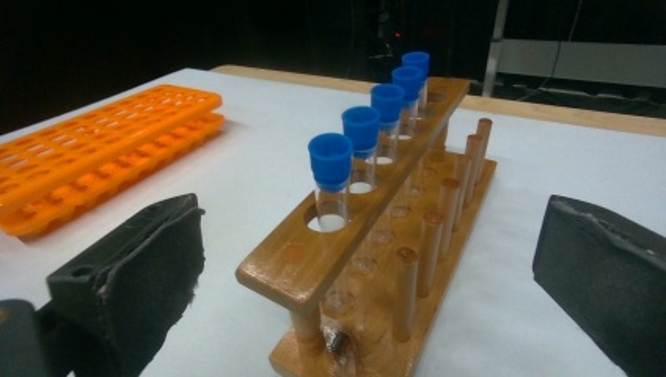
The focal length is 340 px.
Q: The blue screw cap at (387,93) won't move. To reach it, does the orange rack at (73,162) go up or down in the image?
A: Up
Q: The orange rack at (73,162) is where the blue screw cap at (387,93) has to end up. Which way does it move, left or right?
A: Left
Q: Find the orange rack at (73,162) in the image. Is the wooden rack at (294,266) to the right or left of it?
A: Right
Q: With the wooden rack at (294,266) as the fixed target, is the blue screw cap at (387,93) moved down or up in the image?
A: Down
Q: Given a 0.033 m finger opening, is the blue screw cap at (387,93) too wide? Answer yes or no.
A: No
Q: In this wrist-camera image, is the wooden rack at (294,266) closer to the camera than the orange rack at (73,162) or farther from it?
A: Closer
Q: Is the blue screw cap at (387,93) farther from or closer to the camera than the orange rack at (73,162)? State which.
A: Closer
